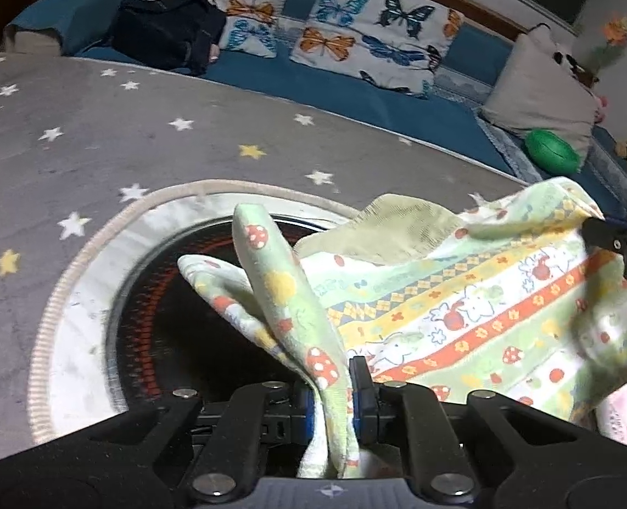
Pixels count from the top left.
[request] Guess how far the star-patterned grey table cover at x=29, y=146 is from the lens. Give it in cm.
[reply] I'd estimate 31.1cm.
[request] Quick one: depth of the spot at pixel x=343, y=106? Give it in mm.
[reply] Maybe 1296mm.
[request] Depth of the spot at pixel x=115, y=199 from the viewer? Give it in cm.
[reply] It's roughly 29.8cm from the lens.
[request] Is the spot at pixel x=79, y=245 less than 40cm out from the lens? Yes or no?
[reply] Yes.
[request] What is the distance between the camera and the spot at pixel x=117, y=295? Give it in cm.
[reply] Approximately 24.8cm.
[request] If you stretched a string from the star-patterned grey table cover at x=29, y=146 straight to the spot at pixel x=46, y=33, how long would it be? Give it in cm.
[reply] My estimate is 99.6cm.
